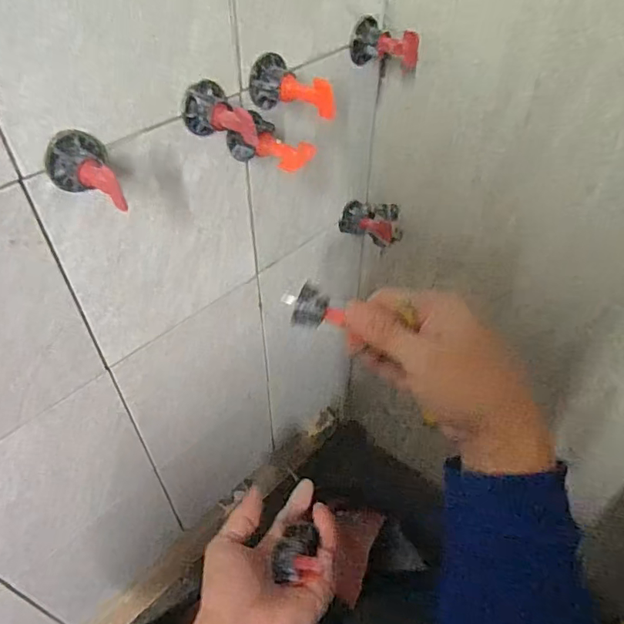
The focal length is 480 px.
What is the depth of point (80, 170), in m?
0.236
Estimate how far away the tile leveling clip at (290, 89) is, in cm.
30.7
